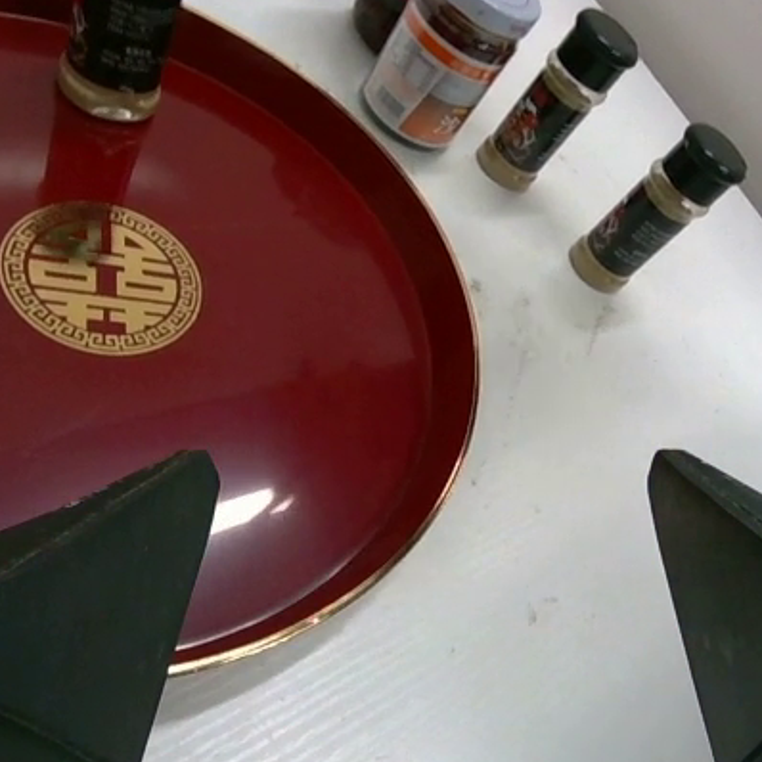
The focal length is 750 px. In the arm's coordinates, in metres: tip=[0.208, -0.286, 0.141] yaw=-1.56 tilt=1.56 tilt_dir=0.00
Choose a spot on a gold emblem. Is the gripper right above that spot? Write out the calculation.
Gold emblem: at (94, 276)
Going straight down, the gripper lands at: (249, 632)
Gap right in the picture ~ -0.077 m
Gap up in the picture ~ 0.123 m
Picture right, in the arm's axes = (cos(yaw), sin(yaw)) = (cos(-1.56), sin(-1.56)) = (0.011, -1.000)
Picture up, in the arm's axes = (-sin(yaw), cos(yaw)) = (1.000, 0.011)
Move = gap right * picture right + gap up * picture up = -0.077 * (0.011, -1.000) + 0.123 * (1.000, 0.011) = (0.122, 0.078) m
New position = tip + move = (0.208, -0.286) + (0.122, 0.078) = (0.330, -0.208) m
Distance to move = sqrt(0.122**2 + 0.078**2) = 0.145 m
Lined up (within 0.02 m)? 0.145 >= 0.02, so no
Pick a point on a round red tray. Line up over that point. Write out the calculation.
Round red tray: at (265, 311)
Going straight down, the gripper lands at: (249, 632)
Gap right in the picture ~ -0.013 m, after correcting for the viewing angle (in raw pixels, the point is right of the landing spot)
Gap up in the picture ~ 0.135 m
Picture right, in the arm's axes = (cos(yaw), sin(yaw)) = (cos(-1.56), sin(-1.56)) = (0.011, -1.000)
Picture up, in the arm's axes = (-sin(yaw), cos(yaw)) = (1.000, 0.011)
Move = gap right * picture right + gap up * picture up = -0.013 * (0.011, -1.000) + 0.135 * (1.000, 0.011) = (0.135, 0.014) m
New position = tip + move = (0.208, -0.286) + (0.135, 0.014) = (0.343, -0.272) m
Distance to move = sqrt(0.135**2 + 0.014**2) = 0.136 m
Lined up to begin with (within 0.02 m)? 0.136 >= 0.02, so no
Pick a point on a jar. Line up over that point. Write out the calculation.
Jar: at (470, 10)
Going straight down, the gripper lands at: (249, 632)
Gap right in the picture ~ 0.033 m
Gap up in the picture ~ 0.286 m
Picture right, in the arm's axes = (cos(yaw), sin(yaw)) = (cos(-1.56), sin(-1.56)) = (0.011, -1.000)
Picture up, in the arm's axes = (-sin(yaw), cos(yaw)) = (1.000, 0.011)
Move = gap right * picture right + gap up * picture up = 0.033 * (0.011, -1.000) + 0.286 * (1.000, 0.011) = (0.286, -0.030) m
New position = tip + move = (0.208, -0.286) + (0.286, -0.030) = (0.494, -0.316) m
Distance to move = sqrt(0.286**2 + (-0.030)**2) = 0.288 m
Lined up to begin with (within 0.02 m)? 0.288 >= 0.02, so no
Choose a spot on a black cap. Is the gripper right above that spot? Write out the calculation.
Black cap: at (596, 52)
Going straight down, the gripper lands at: (249, 632)
Gap right in the picture ~ 0.104 m
Gap up in the picture ~ 0.297 m
Picture right, in the arm's axes = (cos(yaw), sin(yaw)) = (cos(-1.56), sin(-1.56)) = (0.011, -1.000)
Picture up, in the arm's axes = (-sin(yaw), cos(yaw)) = (1.000, 0.011)
Move = gap right * picture right + gap up * picture up = 0.104 * (0.011, -1.000) + 0.297 * (1.000, 0.011) = (0.298, -0.101) m
New position = tip + move = (0.208, -0.286) + (0.298, -0.101) = (0.506, -0.387) m
Distance to move = sqrt(0.298**2 + (-0.101)**2) = 0.315 m
Lined up (within 0.02 m)? 0.315 >= 0.02, so no
